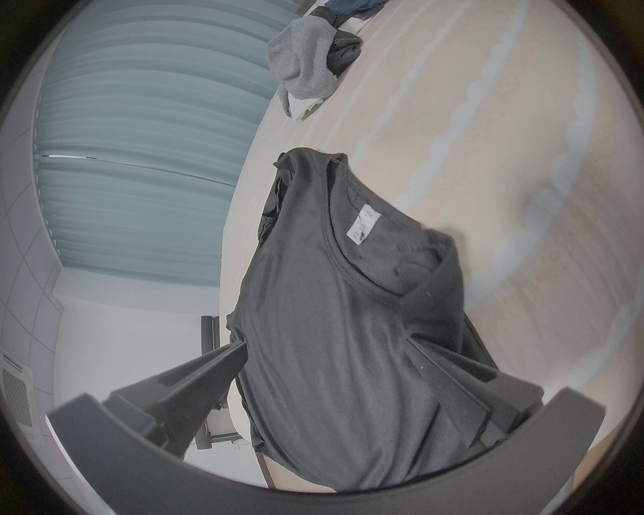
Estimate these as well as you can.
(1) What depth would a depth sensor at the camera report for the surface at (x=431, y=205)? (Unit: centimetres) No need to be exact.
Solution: 10 centimeters
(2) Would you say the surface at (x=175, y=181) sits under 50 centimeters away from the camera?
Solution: no
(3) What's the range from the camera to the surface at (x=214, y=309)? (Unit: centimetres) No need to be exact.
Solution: 221 centimeters
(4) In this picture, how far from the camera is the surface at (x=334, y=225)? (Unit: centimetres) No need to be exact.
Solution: 17 centimeters
